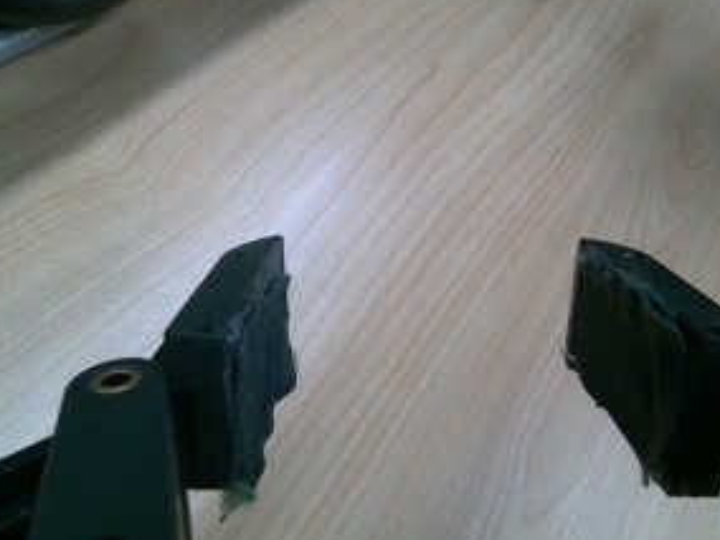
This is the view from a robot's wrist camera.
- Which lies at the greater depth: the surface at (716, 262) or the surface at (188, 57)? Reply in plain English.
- Of the surface at (716, 262) and the surface at (188, 57), the one with the larger depth is the surface at (716, 262).
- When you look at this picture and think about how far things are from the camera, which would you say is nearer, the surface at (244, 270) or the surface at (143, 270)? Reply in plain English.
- Of the surface at (143, 270) and the surface at (244, 270), the one nearer the lens is the surface at (244, 270).
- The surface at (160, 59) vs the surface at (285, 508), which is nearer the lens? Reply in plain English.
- Of the surface at (160, 59) and the surface at (285, 508), the shallower in depth is the surface at (285, 508).
